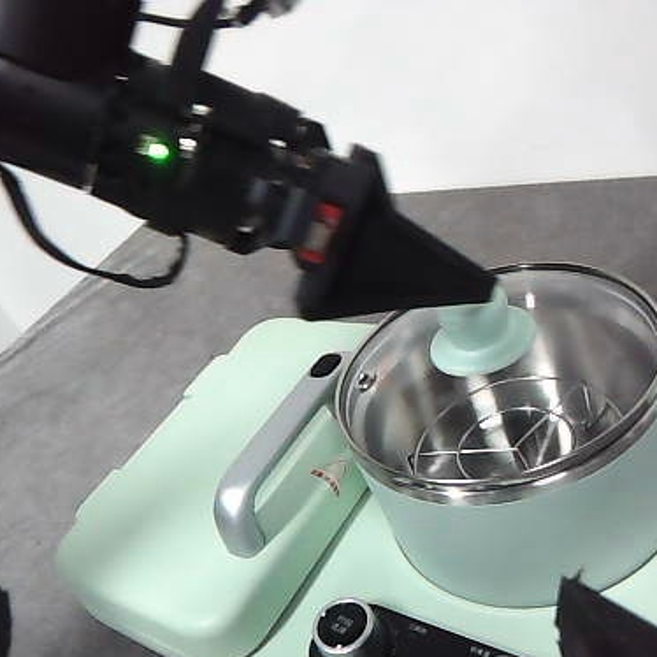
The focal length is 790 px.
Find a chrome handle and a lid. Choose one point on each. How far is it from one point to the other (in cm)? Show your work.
Chrome handle: at (236, 496), depth ≈ 43.6 cm
Lid: at (512, 408), depth ≈ 38.0 cm
Offset in the image plane ≈ 14.4 cm
Depth offset = 43.6 - 38.0 = 5.6 cm
Straight-line distance = √(offset in the image plane² + depth offset²) = √(14.4² + 5.6²) = 15.5 cm
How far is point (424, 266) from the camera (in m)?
0.328
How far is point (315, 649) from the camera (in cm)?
41.6
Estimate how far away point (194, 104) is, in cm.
29.7
